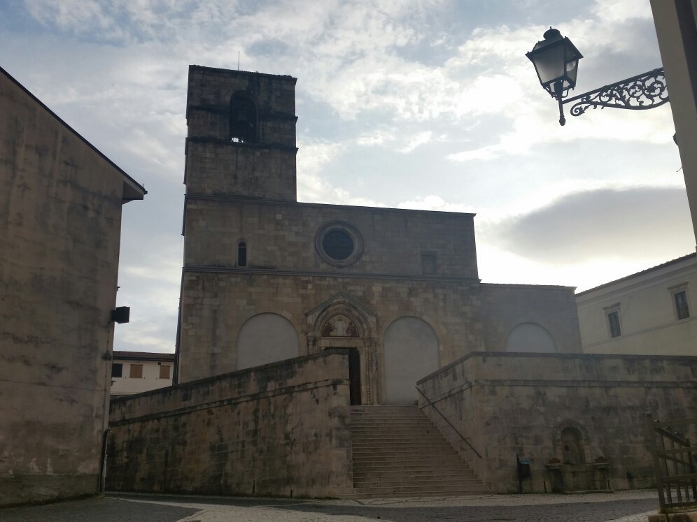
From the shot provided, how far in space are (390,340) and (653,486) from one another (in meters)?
10.8

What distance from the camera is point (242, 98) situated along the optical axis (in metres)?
29.3

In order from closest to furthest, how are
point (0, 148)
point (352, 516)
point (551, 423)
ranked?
point (352, 516) < point (0, 148) < point (551, 423)

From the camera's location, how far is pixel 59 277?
52.0ft

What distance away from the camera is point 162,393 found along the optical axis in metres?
22.2

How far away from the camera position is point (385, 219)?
28135 millimetres

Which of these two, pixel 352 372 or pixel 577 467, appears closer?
pixel 577 467

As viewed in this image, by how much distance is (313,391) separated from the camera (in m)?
17.8

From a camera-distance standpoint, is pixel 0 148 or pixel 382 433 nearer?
pixel 0 148

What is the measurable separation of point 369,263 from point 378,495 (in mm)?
12267

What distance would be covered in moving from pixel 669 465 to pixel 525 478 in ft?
15.2

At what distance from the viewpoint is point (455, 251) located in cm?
2835

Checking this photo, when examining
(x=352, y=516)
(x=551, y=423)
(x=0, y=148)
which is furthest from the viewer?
(x=551, y=423)

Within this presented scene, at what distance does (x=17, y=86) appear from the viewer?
15866 mm

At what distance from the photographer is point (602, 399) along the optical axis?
18578mm

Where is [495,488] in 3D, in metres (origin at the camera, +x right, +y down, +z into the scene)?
(3.44, 5.31, 16.87)

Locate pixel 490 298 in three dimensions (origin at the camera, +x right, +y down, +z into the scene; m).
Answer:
(5.57, 1.46, 28.41)

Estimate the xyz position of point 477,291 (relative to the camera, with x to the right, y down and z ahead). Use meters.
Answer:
(4.97, 1.16, 27.83)

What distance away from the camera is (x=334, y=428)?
17049 millimetres

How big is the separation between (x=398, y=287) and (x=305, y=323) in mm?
3835

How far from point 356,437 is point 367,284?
8.70 meters

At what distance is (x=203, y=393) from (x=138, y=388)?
31.6 metres
